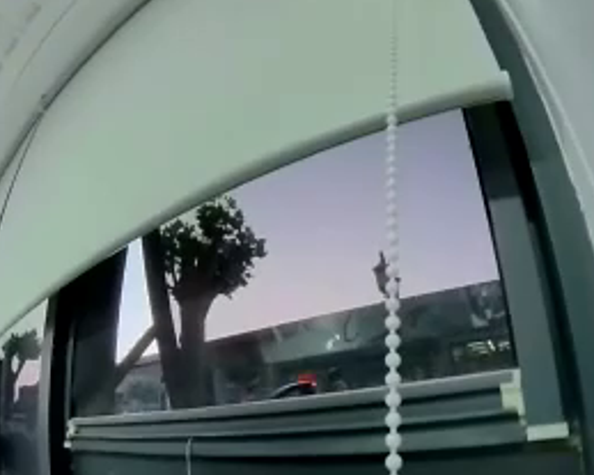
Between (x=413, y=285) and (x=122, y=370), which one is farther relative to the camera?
(x=122, y=370)

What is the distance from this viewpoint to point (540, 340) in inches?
8.36

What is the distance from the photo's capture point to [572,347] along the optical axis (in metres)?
0.187

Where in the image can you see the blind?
[278,65]

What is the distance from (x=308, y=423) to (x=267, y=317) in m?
0.161

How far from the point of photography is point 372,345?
339 millimetres

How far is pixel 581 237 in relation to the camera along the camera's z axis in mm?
209

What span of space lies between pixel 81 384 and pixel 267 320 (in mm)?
466

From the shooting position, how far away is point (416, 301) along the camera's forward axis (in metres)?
0.324

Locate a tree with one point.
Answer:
(209,258)

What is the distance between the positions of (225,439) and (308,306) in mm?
184

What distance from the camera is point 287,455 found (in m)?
0.306

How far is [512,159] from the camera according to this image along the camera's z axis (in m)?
0.291

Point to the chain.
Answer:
[391,294]

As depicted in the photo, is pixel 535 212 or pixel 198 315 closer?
pixel 535 212

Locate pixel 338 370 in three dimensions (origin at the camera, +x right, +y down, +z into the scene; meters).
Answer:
(0.040, 0.139, 0.349)

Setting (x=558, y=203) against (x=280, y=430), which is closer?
(x=558, y=203)

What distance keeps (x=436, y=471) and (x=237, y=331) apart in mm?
315

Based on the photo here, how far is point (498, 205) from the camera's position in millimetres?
279

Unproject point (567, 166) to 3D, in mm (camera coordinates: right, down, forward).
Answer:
(212, -73, 237)
